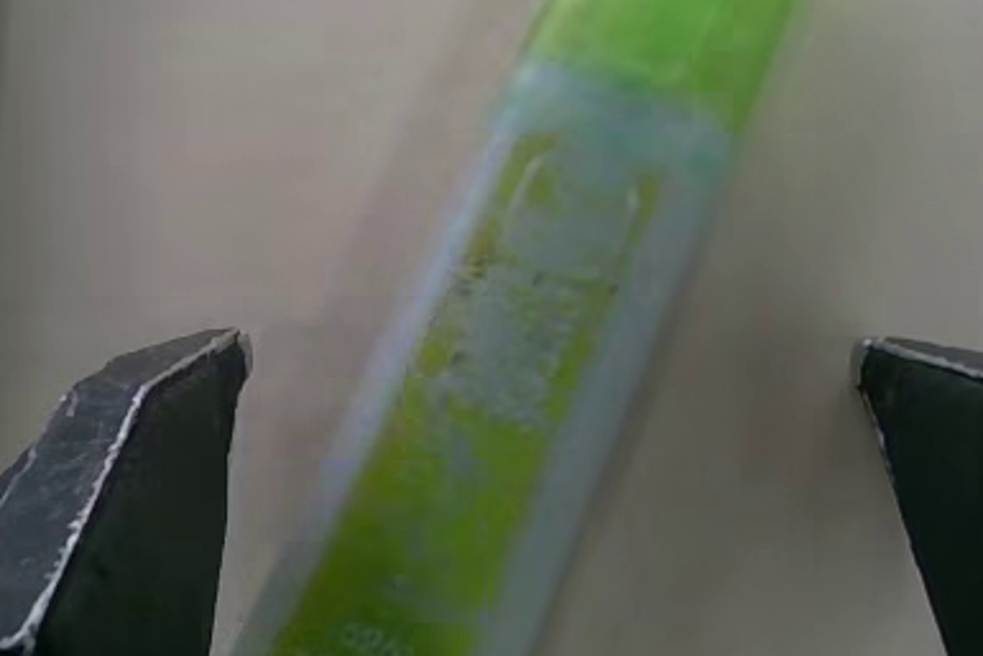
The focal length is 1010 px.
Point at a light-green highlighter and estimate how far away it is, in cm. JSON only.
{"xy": [537, 307], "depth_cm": 10.1}
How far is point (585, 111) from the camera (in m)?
0.106
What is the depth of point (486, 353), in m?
0.100
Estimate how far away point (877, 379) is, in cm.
10.3
